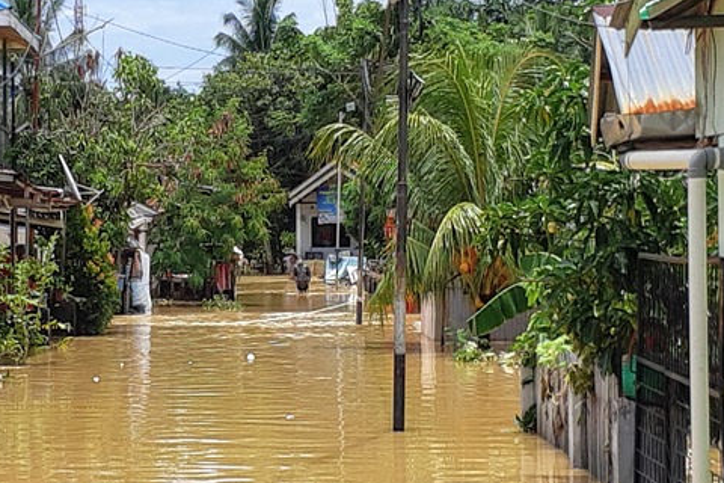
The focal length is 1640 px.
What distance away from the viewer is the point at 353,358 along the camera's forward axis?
1217 inches

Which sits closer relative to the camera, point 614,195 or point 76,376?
point 614,195

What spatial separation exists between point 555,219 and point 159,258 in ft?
130

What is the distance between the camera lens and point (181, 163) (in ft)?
172

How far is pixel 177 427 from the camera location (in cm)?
2004

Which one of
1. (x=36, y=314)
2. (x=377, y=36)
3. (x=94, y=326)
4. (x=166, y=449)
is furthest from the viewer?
(x=377, y=36)

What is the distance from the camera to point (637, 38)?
12.7 meters

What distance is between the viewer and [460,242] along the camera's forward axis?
2869 centimetres

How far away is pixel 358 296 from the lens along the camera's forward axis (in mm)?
41984

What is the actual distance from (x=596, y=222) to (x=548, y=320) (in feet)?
3.63

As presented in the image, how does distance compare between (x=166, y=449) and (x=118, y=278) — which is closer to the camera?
(x=166, y=449)

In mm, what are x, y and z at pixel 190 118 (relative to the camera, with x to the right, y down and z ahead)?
(-5746, -4135, 54791)

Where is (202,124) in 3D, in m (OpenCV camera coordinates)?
(-5.41, -3.98, 55.54)

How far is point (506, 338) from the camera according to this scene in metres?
30.3

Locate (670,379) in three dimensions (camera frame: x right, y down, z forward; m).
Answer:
(2.18, 0.98, 11.89)

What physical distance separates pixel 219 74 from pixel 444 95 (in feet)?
143

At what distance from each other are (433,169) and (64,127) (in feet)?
49.4

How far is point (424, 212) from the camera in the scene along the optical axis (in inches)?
1181

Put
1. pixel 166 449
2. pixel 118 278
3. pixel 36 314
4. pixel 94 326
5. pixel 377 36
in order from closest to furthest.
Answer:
pixel 166 449
pixel 36 314
pixel 94 326
pixel 118 278
pixel 377 36

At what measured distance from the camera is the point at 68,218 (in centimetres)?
3680

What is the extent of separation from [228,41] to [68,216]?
1656 inches

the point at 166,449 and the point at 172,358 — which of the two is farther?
the point at 172,358

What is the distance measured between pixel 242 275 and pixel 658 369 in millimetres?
66031
